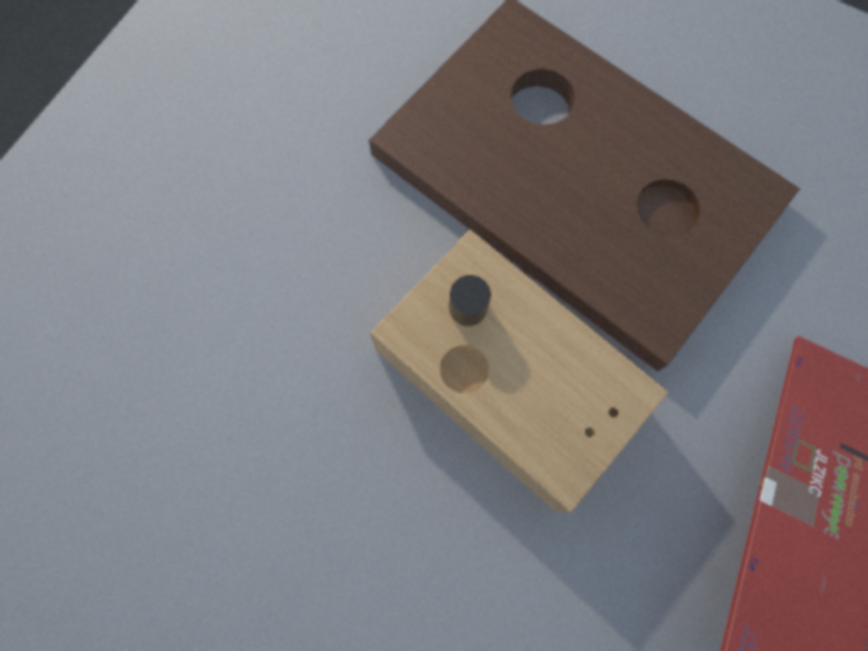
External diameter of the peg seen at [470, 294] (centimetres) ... 2 cm
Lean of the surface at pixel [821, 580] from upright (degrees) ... 75°
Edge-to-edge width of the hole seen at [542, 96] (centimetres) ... 4 cm
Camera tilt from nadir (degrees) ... 16°
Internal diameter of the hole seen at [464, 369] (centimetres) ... 2 cm
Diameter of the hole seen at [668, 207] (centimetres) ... 3 cm
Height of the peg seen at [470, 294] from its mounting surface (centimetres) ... 2 cm
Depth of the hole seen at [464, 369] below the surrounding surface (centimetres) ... 1 cm
